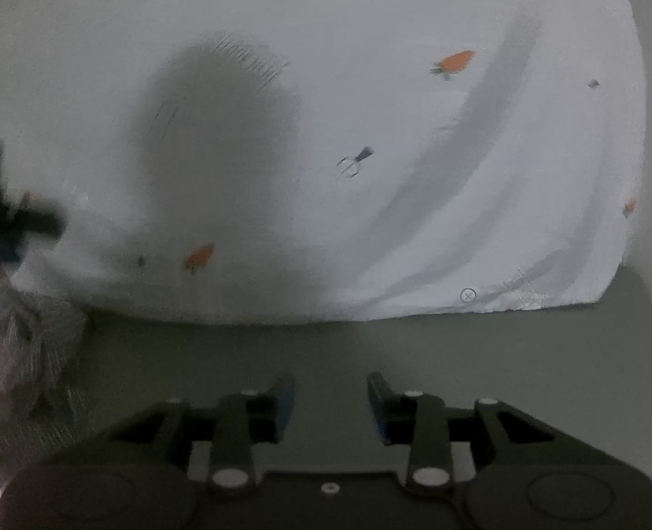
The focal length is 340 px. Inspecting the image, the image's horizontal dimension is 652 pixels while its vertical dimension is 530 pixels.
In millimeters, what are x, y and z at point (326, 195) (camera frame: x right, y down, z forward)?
(1, -99, 479)

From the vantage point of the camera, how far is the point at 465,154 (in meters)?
0.453

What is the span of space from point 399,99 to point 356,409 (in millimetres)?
419

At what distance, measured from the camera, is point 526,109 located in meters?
0.421

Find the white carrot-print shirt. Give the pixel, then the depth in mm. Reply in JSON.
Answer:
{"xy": [395, 137], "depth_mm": 444}

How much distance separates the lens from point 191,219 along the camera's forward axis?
0.495 metres

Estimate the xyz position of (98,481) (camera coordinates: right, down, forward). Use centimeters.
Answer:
(-4.3, 3.9, 4.4)

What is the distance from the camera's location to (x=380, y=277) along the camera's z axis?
0.538 m

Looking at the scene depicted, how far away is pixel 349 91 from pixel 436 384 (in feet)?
1.371

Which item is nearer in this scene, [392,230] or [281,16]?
[281,16]

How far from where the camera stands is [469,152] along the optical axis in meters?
0.452

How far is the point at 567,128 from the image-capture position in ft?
1.397

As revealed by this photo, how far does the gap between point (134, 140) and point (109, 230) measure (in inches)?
6.39

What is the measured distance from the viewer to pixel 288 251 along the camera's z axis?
51.4cm

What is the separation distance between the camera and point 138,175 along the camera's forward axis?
467 millimetres

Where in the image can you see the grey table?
[418,348]

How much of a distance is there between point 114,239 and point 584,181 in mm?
822
